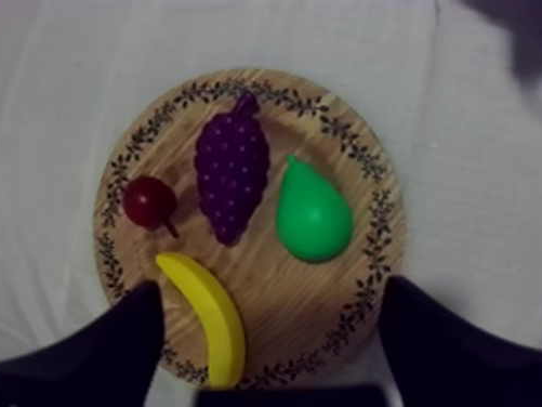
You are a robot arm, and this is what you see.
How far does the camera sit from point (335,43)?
about 405 millimetres
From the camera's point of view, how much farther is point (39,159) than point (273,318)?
about 95 millimetres
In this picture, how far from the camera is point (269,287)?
about 400 millimetres
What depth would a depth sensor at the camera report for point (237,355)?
about 371 millimetres
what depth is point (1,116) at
about 513 millimetres
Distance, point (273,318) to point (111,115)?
about 297 millimetres
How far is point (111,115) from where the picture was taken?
about 466 millimetres
